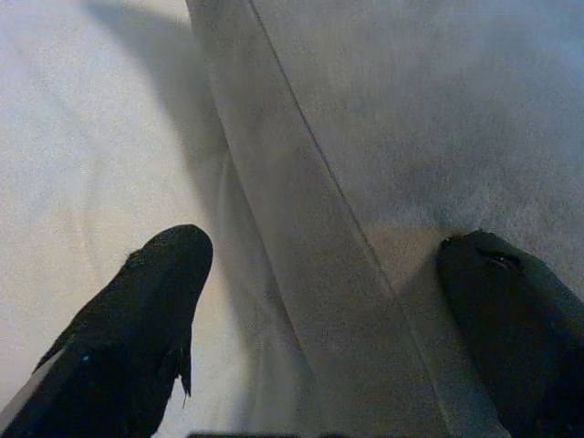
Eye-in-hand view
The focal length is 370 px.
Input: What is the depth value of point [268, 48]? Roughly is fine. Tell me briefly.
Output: The depth is 14 cm.
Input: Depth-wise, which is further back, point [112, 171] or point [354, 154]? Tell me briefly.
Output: My answer is point [112, 171].
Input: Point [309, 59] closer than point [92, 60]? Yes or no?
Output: yes
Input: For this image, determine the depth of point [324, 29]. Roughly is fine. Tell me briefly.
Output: 14 cm from the camera.
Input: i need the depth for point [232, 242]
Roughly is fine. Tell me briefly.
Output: Approximately 22 cm.
